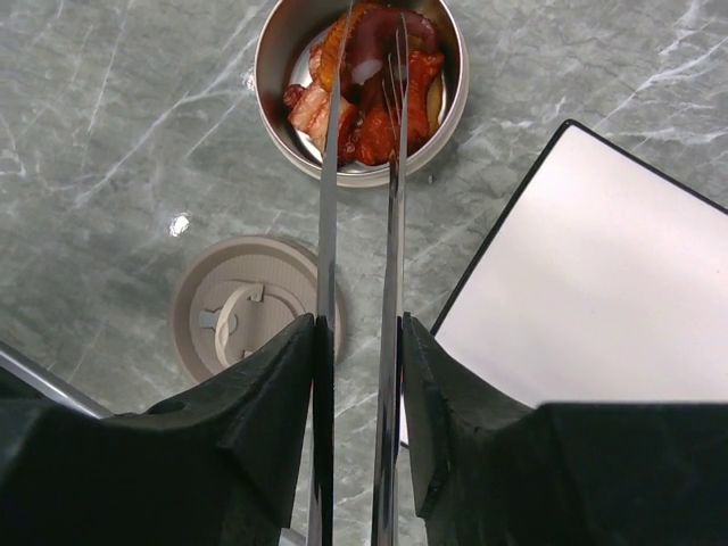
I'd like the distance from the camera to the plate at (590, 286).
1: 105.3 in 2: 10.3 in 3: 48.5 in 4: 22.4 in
2
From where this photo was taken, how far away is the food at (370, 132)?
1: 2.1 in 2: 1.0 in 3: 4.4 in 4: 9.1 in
4
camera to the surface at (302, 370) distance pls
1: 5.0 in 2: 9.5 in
1
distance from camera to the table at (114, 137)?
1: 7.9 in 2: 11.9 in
2
